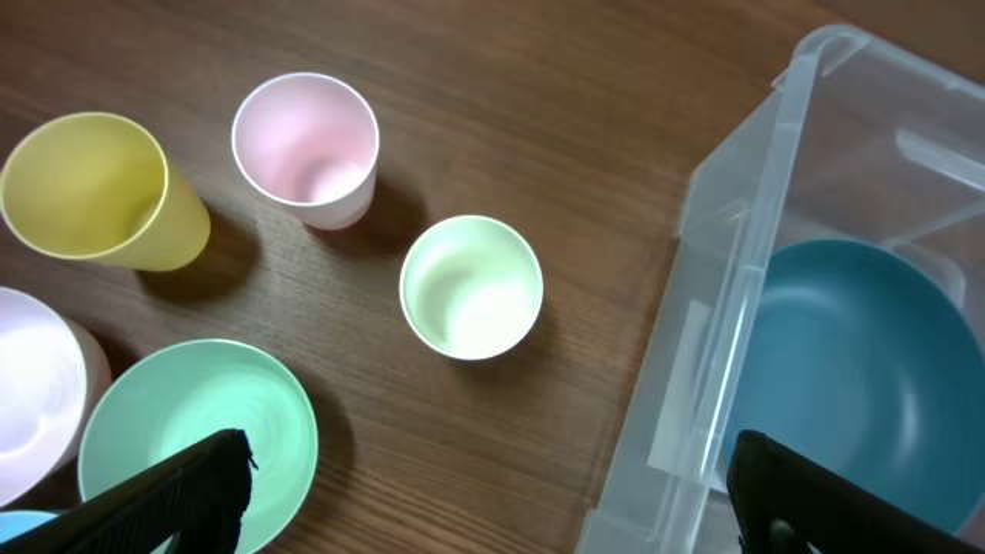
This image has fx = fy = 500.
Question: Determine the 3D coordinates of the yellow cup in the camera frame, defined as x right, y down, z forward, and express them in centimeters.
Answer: (-23.8, -4.3, 30.0)

